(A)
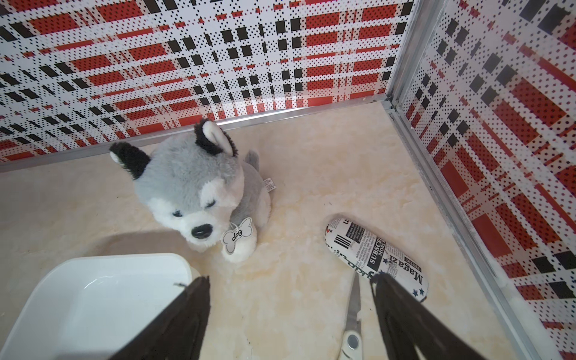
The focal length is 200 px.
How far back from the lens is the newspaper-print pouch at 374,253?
Roughly 0.309m from the viewpoint.
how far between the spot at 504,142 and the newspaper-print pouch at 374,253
Close to 0.264m.
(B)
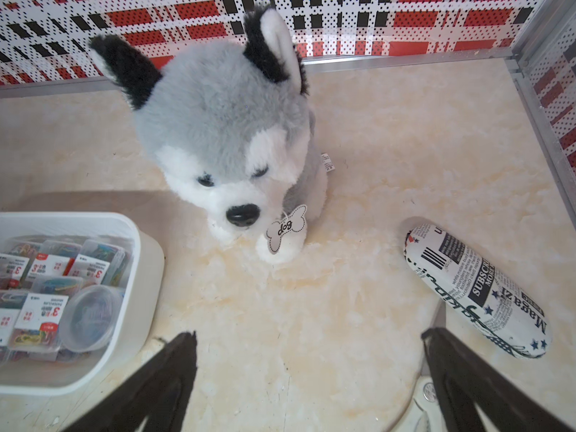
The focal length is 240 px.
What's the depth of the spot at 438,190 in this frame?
Roughly 0.314m.
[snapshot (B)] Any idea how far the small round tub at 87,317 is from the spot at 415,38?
Best guess: 0.619m.
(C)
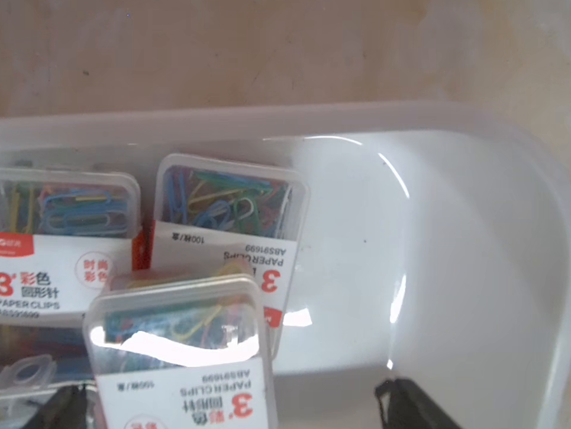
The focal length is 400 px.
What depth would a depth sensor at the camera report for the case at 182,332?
0.117m or so.
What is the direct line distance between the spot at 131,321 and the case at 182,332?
0.015m
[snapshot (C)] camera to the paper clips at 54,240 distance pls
I'd say 0.121m.
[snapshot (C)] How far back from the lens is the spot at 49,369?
It's 0.131m away.
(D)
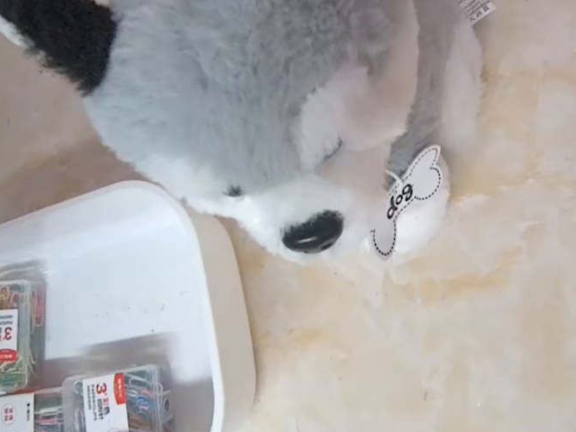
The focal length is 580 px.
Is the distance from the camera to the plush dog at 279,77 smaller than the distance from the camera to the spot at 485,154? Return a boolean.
true
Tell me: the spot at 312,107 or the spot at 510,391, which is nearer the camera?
The spot at 312,107 is in front.
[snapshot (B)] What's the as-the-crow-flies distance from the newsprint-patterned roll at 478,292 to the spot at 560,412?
Close to 0.133m.
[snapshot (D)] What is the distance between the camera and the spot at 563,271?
About 0.309m from the camera.
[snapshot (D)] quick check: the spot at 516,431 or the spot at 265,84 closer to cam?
I'd say the spot at 265,84.
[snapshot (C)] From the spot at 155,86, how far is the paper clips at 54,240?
roughly 0.061m
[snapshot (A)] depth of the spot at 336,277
About 0.330m from the camera.
